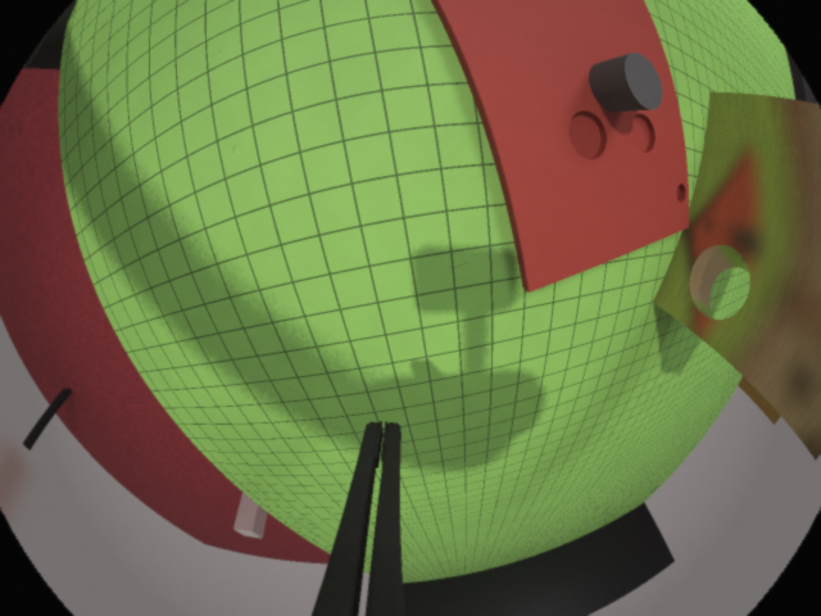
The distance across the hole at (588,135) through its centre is 3 centimeters.
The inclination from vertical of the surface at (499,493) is 90°.
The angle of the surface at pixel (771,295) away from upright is 0°.
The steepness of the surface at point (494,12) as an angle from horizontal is 0°.
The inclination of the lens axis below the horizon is 62°.
